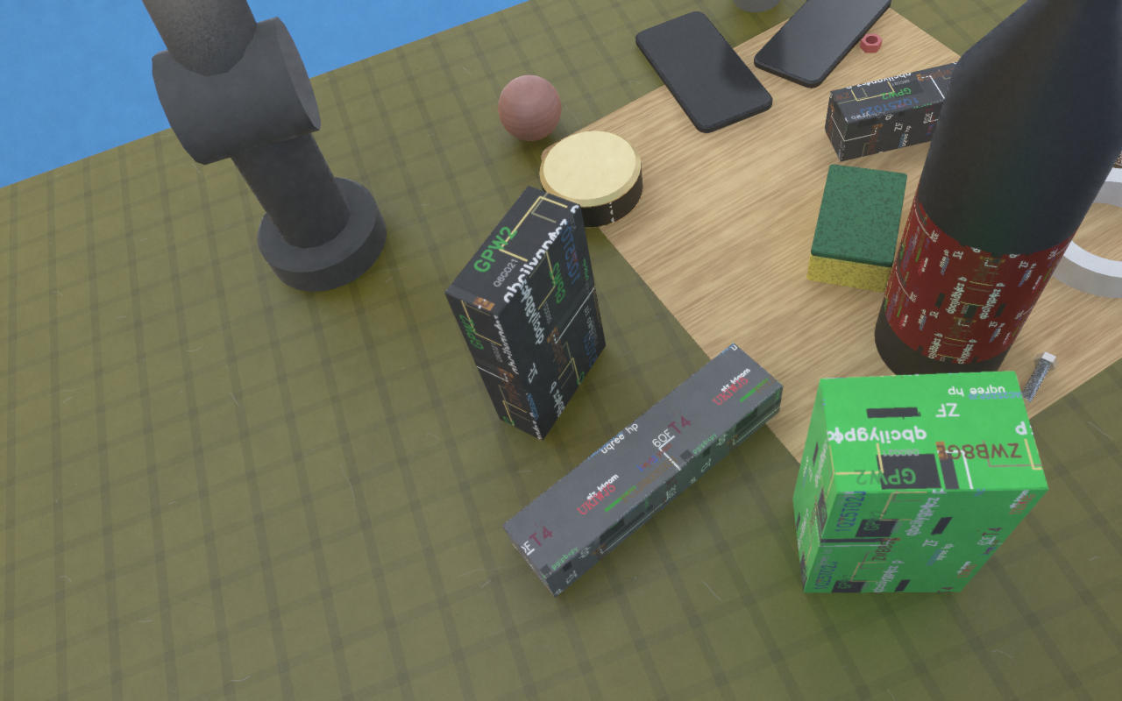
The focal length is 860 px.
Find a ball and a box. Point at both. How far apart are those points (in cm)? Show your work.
Ball: at (529, 108), depth ≈ 73.8 cm
Box: at (531, 310), depth ≈ 51.9 cm
Difference in the image plane ≈ 18.5 cm
Depth difference = 73.8 - 51.9 = 21.9 cm
Distance = √(difference in the image plane² + depth difference²) = √(18.5² + 21.9²) = 28.7 cm
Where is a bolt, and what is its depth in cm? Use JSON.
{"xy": [1039, 374], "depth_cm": 58.2}
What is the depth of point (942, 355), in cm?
55.9
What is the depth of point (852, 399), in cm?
42.6
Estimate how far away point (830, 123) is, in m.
0.72
